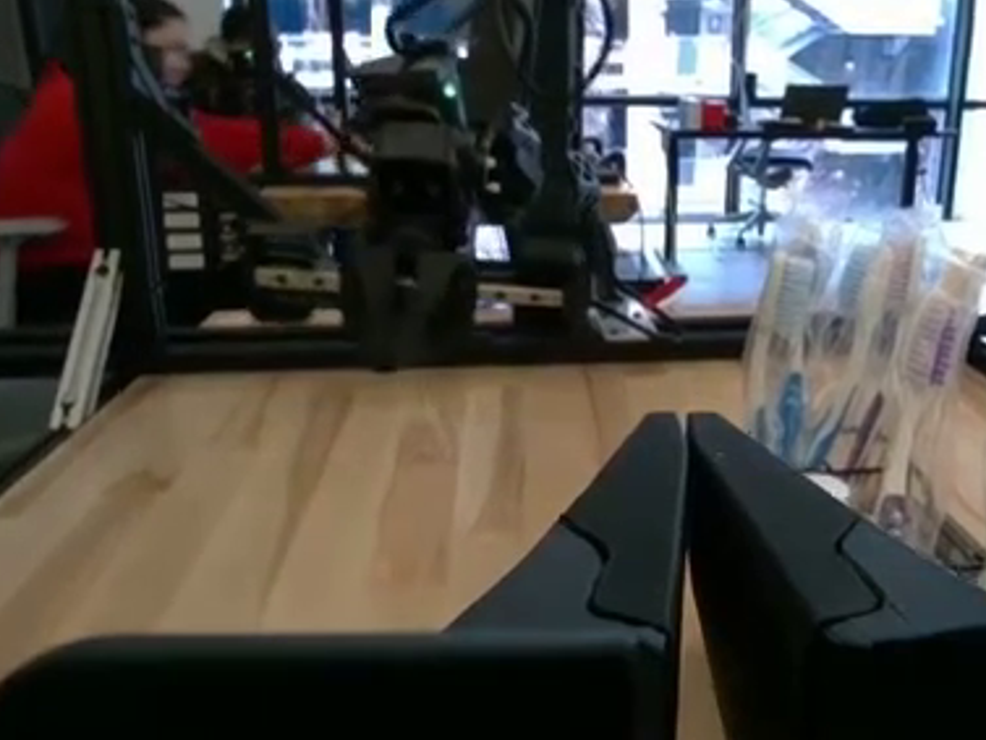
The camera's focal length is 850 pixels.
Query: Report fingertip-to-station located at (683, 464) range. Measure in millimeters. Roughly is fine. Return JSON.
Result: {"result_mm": 21}
